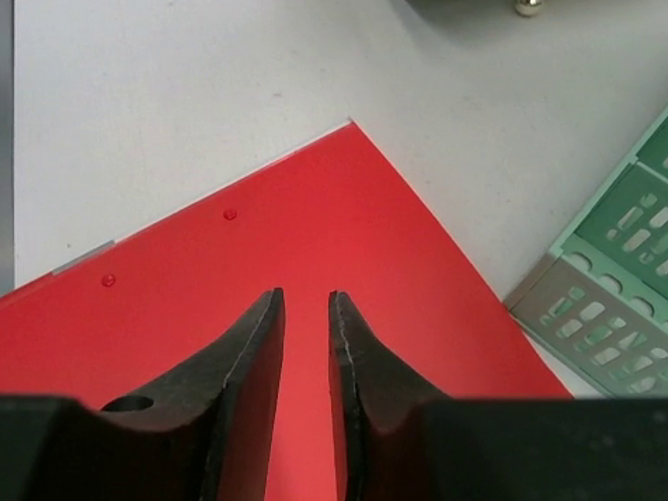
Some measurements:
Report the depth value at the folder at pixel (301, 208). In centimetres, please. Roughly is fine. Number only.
37
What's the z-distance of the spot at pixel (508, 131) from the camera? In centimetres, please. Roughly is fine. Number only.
43
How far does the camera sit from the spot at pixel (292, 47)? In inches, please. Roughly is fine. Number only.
18
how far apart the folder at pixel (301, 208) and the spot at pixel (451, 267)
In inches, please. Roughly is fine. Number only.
4
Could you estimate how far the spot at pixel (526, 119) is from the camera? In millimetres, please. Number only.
431
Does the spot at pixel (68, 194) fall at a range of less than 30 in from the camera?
yes
